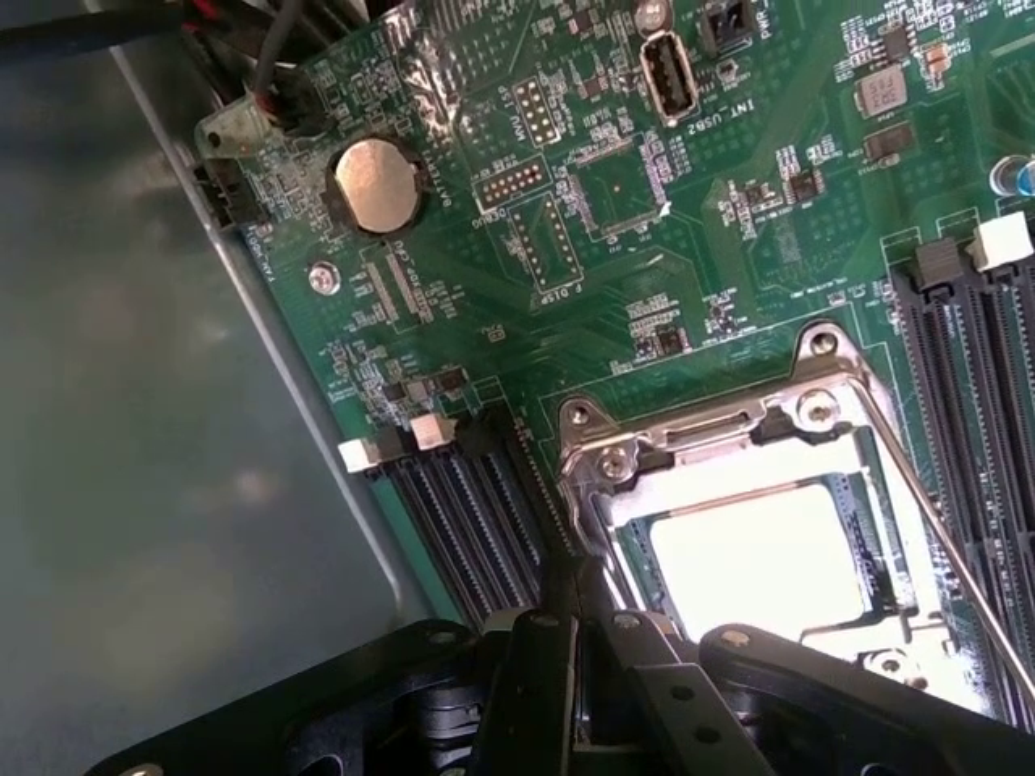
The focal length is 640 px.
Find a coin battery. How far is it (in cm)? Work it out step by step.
Location: (375, 183)
Edge pixels: (354, 141), (405, 225)
Size in pixels = √((405 − 354)² + (225 − 141)²) = 98 px
Actual size ≈ 2.1 cm
Depth = focal length × actual size ÷ size in pixels = 640 × 2.1 ÷ 98 = 13.7 cm
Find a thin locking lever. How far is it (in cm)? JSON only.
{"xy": [946, 548], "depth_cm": 13.9}
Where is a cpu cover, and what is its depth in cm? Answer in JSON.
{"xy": [712, 435], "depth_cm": 14.0}
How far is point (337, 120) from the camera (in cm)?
14.0
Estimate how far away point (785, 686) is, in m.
0.088
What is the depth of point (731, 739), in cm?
7.0
